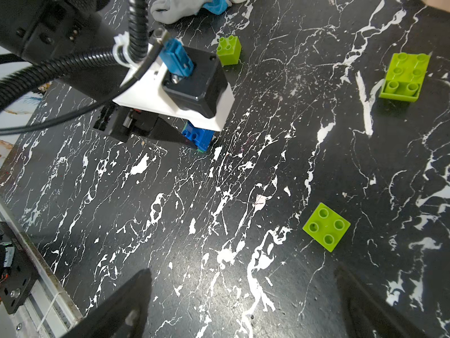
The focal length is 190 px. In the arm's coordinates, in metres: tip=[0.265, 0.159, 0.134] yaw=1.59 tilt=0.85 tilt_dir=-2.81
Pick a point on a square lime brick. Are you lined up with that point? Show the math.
Square lime brick: pixel (326, 227)
Spot straight below the gripper: (284, 259)
Offset right in the image ≈ 0.046 m
Offset up in the image ≈ 0.029 m
Image right, in the arm's axes = (cos(yaw), sin(yaw)) = (cos(1.59), sin(1.59)) = (-0.019, 1.000)
Image up, in the arm's axes = (-sin(yaw), cos(yaw)) = (-1.000, -0.019)
Move = offset right * image right + offset up * image up = 0.046 * (-0.019, 1.000) + 0.029 * (-1.000, -0.019) = (-0.030, 0.045) m
Target = tip + move = (0.265, 0.159) + (-0.030, 0.045) = (0.235, 0.204) m
Distance to move = sqrt((-0.030)^2 + 0.045^2) = 0.054 m
Lined up (within 0.02 m)? 0.054 >= 0.02, so no
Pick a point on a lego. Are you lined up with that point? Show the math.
Lego: pixel (407, 71)
Spot straight below the gripper: (284, 259)
Offset right in the image ≈ 0.140 m
Offset up in the image ≈ 0.171 m
Image right, in the arm's axes = (cos(yaw), sin(yaw)) = (cos(1.59), sin(1.59)) = (-0.019, 1.000)
Image up, in the arm's axes = (-sin(yaw), cos(yaw)) = (-1.000, -0.019)
Move = offset right * image right + offset up * image up = 0.140 * (-0.019, 1.000) + 0.171 * (-1.000, -0.019) = (-0.174, 0.137) m
Target = tip + move = (0.265, 0.159) + (-0.174, 0.137) = (0.091, 0.296) m
Distance to move = sqrt((-0.174)^2 + 0.137^2) = 0.221 m
Lined up (within 0.02 m)? 0.221 >= 0.02, so no
